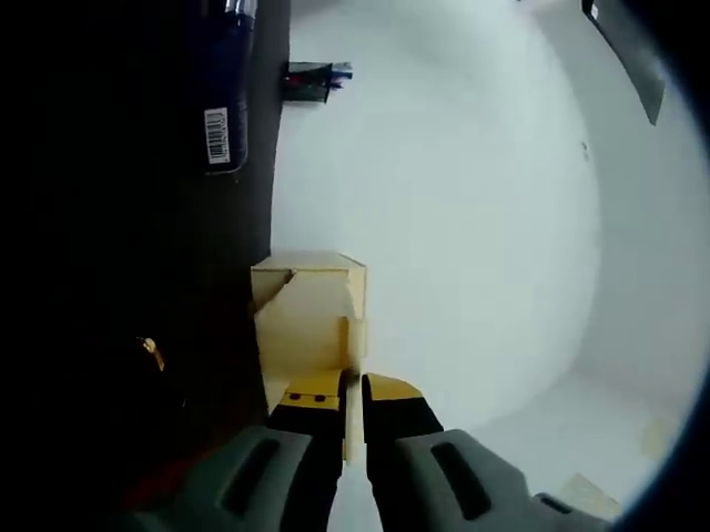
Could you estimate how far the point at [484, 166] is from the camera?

0.534 m

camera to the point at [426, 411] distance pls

0.069 m

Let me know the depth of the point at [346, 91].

0.435 m

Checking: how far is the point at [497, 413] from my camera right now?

0.648 m

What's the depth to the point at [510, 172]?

0.559 m

